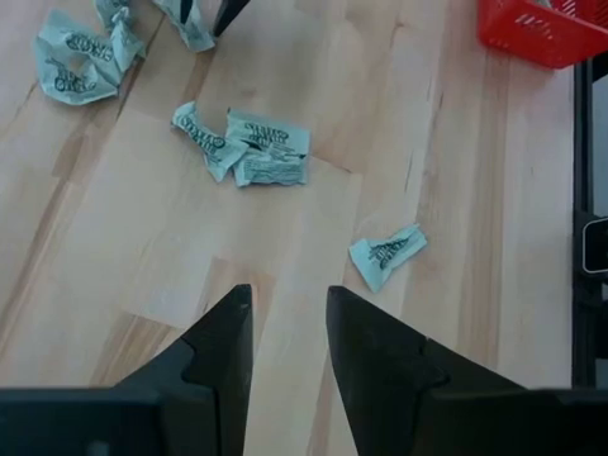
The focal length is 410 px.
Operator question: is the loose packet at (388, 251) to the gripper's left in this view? no
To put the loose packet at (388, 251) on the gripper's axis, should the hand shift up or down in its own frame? Down.
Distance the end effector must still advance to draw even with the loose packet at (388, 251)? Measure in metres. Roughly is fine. 0.17 m forward.
